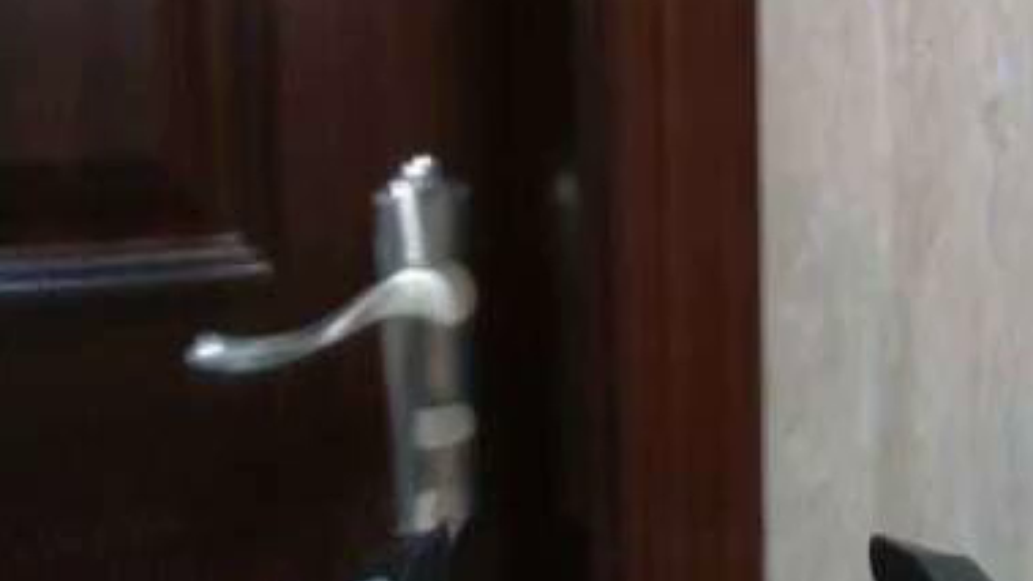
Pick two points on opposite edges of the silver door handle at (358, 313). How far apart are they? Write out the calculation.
Physical size ≈ 13.8 cm
Edges: (187, 355), (473, 286)
Size in pixels = sqrt((473 - 187)^2 + (355 - 286)^2) = 294 px
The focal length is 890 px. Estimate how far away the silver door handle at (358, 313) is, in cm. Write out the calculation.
Depth = focal length * physical size / size in pixels = 890 * 13.8 / 294 = 41.8 cm
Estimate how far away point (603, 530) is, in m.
0.39
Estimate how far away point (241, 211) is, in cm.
42.7
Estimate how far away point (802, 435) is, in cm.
42.3
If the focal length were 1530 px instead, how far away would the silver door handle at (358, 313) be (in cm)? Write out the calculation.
Depth = focal length * physical size / size in pixels = 1530 * 13.8 / 294 = 71.8 cm
